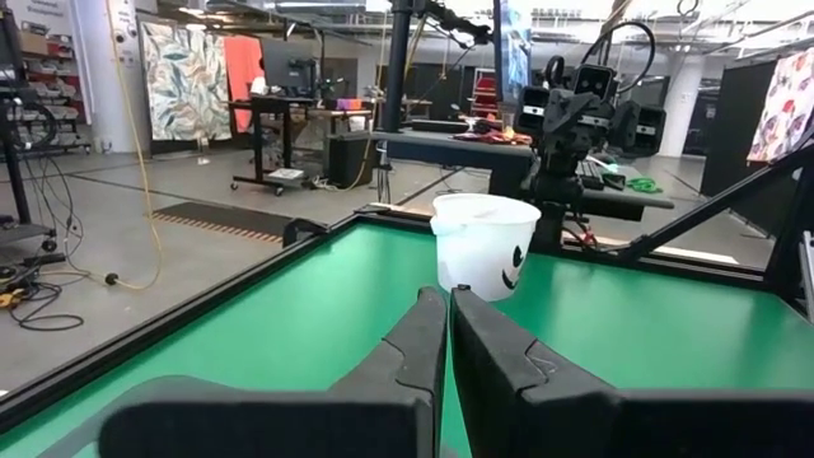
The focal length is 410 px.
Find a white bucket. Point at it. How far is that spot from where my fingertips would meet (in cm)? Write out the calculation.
Where the fingertips would meet: at (448, 305), depth ≈ 11.0 cm
White bucket: at (481, 223), depth ≈ 50.5 cm
Forward = object depth − fingertip depth = 50.5 − 11.0 = 39.5 cm
Right of the fingertips ≈ 7.6 cm
Down from the fingertips ≈ -3.1 cm
Distance = √(forward² + right² + down²) = √(39.5² + 7.6² + (-3.1)²) = 40.3 cm
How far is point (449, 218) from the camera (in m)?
0.525
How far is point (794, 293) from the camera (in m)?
0.615
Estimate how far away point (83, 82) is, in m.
4.762
